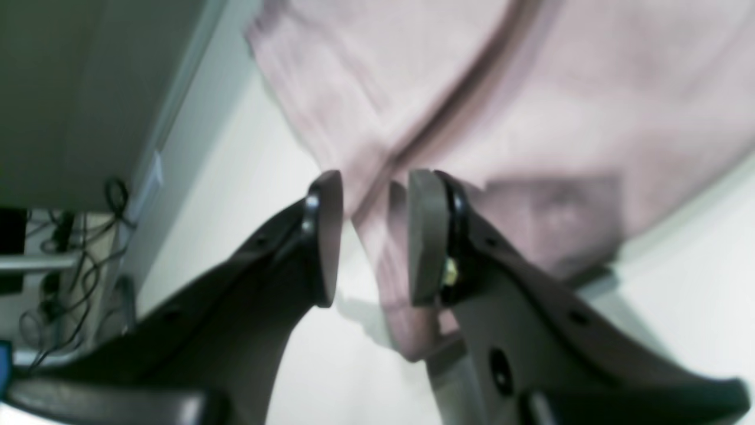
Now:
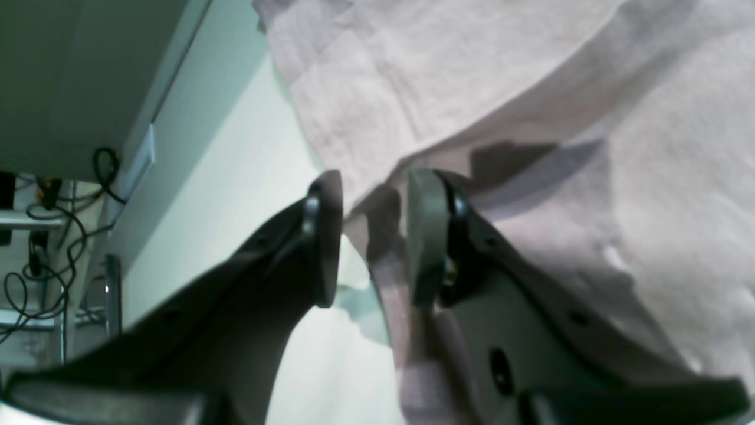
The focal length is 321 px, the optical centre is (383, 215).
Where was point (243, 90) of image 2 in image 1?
[239, 106]
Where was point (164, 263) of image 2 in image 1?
[175, 272]
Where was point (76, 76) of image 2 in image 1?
[90, 115]
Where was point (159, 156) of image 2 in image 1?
[167, 180]
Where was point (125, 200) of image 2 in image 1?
[135, 225]
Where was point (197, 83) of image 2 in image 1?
[198, 109]
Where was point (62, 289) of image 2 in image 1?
[76, 325]
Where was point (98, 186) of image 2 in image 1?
[110, 216]
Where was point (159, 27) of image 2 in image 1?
[163, 66]
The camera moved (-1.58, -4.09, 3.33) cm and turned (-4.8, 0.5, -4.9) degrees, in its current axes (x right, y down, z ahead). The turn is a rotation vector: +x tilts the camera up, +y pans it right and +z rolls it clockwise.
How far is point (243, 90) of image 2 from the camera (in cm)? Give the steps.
Same point in image 1: (239, 106)
Lens distortion: small
Corrected for the turn = (239, 106) rotated by (4.8, -0.5, 4.9) degrees = (242, 62)
Disparity in y = 62 - 90 = -28 px
Pixels from centre = 62 - 215 = -153 px
Depth = (focal length · move down - pixels from centre · move ahead) / disparity = (321 · (-4.09) - (-153) · 3.33) / (-28) = (-1312.89 - (-509.49)) / (-28) = -803.4 / (-28) = 28.7 cm
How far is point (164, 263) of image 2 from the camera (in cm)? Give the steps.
Same point in image 1: (175, 272)
Lens distortion: small
Corrected for the turn = (175, 272) rotated by (4.8, -0.5, 4.9) degrees = (170, 227)
Disparity in y = 227 - 263 = -36 px
Pixels from centre = 227 - 215 = 12 px
Depth = (focal length · move down - pixels from centre · move ahead) / disparity = (321 · (-4.09) - 12 · 3.33) / (-36) = (-1312.89 - 39.96) / (-36) = -1352.85 / (-36) = 37.6 cm
